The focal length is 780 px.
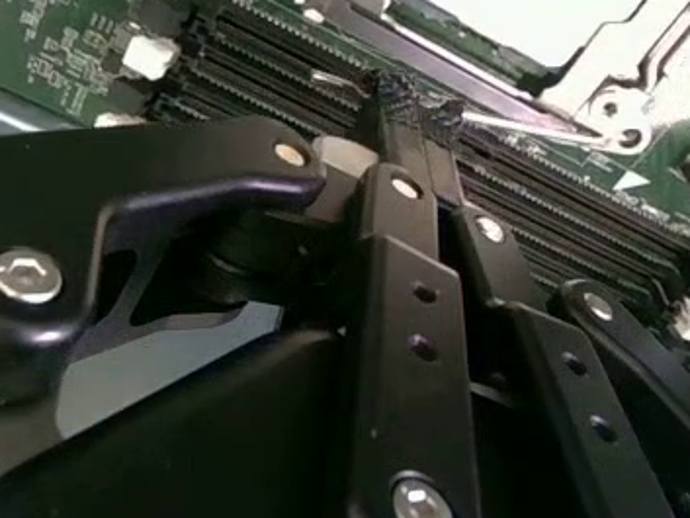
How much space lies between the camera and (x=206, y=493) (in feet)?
0.217

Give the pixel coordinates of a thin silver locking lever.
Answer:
[548, 129]

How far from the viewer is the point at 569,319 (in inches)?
4.48

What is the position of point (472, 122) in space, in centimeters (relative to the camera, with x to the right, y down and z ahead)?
(3.0, -3.2, 18.1)

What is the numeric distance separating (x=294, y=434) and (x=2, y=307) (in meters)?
0.029

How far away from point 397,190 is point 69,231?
53 mm

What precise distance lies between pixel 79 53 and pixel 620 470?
0.145 meters

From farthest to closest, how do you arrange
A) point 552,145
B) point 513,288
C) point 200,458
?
1. point 552,145
2. point 513,288
3. point 200,458

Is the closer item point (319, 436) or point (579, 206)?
point (319, 436)

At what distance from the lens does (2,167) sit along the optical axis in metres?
0.082

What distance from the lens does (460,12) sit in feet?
0.510

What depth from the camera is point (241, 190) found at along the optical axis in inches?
3.97

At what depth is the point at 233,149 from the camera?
0.345ft

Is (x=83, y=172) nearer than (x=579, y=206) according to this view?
Yes

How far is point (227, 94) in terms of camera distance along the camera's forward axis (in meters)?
0.174

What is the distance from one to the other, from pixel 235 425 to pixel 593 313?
0.210ft

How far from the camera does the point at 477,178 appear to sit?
7.37 inches

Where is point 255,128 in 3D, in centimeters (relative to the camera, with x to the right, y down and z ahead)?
(-1.3, -1.9, 11.3)
